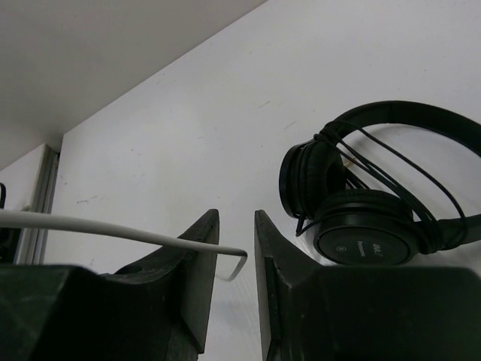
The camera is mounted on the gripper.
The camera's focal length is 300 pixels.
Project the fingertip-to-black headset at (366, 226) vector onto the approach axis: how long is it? About 1.4 cm along the axis.
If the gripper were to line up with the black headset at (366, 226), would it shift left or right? The black headset at (366, 226)? right.
